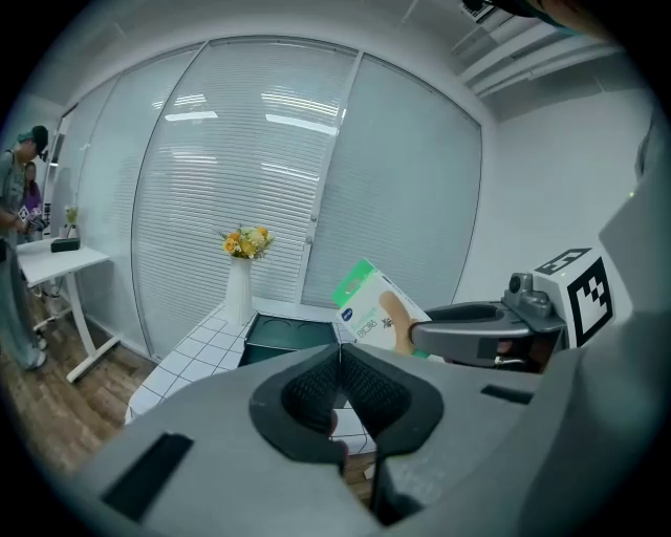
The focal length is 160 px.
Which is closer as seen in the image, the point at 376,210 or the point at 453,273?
the point at 376,210

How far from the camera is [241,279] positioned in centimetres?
46.9

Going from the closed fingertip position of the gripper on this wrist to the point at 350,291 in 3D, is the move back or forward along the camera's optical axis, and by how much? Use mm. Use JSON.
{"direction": "forward", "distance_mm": 61}

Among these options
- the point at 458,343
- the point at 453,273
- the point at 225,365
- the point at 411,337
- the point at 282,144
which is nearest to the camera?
the point at 458,343

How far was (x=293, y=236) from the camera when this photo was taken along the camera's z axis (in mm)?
732

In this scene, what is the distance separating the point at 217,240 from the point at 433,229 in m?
1.189

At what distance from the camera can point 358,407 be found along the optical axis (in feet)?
0.262

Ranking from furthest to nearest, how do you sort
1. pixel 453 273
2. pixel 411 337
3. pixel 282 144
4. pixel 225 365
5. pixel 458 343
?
pixel 453 273 → pixel 282 144 → pixel 225 365 → pixel 411 337 → pixel 458 343

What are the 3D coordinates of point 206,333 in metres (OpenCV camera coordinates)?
(-0.406, 0.201, 0.387)

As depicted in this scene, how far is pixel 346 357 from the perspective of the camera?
97 millimetres

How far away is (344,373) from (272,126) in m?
0.969

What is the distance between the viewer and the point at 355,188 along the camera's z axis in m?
0.735

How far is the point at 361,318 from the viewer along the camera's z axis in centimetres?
15.7

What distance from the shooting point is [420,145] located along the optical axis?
0.732 m

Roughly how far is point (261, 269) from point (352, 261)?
460 millimetres

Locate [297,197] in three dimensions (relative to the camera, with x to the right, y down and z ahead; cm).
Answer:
(-18.8, -33.2, 69.7)

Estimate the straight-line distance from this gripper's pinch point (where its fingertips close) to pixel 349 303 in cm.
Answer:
5.8

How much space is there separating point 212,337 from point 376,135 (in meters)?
1.130

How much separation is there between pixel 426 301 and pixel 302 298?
31.17 inches

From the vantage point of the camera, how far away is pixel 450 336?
0.353 ft

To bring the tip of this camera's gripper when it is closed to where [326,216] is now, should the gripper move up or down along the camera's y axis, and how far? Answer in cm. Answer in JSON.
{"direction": "up", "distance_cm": 30.3}

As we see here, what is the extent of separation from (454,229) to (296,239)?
988mm

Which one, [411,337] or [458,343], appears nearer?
[458,343]

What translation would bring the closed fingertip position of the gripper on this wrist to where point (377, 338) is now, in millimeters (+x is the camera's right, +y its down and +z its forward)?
(33, 17, 38)

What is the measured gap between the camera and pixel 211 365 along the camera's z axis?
0.293 meters

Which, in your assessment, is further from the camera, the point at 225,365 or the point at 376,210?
the point at 376,210

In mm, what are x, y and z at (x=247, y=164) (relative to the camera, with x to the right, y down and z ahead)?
(-423, -495, 614)
